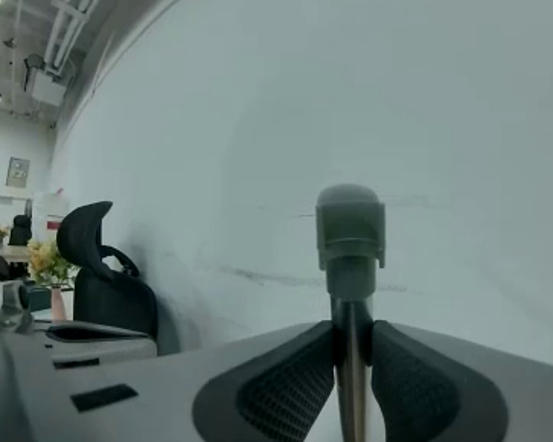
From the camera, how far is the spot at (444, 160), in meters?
0.200 meters
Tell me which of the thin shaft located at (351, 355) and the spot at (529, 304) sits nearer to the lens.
the thin shaft located at (351, 355)
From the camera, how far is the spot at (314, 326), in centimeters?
10.0 centimeters
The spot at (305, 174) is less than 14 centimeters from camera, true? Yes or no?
no
